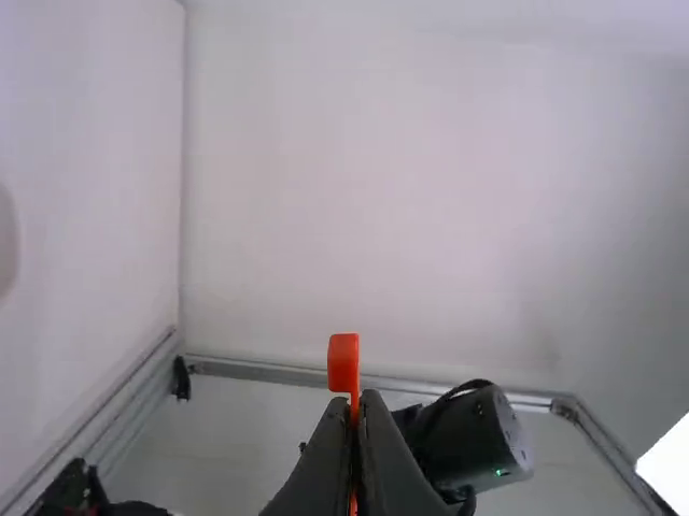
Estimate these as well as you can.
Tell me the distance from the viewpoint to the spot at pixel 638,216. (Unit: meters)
approx. 0.943 meters
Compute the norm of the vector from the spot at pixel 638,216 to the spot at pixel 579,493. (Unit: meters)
approx. 0.608 meters
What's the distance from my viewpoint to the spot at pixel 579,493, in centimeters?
approx. 81.4 centimeters
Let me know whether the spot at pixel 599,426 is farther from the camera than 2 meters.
no
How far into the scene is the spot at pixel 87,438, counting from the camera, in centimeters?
approx. 62.3 centimeters
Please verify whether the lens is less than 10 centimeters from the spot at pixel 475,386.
no
